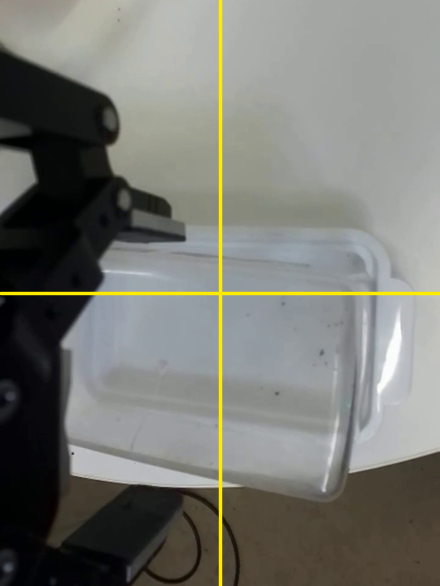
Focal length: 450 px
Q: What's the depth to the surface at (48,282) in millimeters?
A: 84 mm
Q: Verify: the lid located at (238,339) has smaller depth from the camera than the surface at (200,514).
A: Yes
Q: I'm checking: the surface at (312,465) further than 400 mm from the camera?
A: No
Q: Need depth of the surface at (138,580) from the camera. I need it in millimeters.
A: 1151 mm
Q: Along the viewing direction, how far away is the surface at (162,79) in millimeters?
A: 252 mm
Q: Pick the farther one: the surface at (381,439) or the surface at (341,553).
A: The surface at (341,553)
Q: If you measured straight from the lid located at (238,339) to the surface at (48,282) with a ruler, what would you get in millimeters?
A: 164 mm
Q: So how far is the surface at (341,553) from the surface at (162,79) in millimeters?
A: 1054 mm
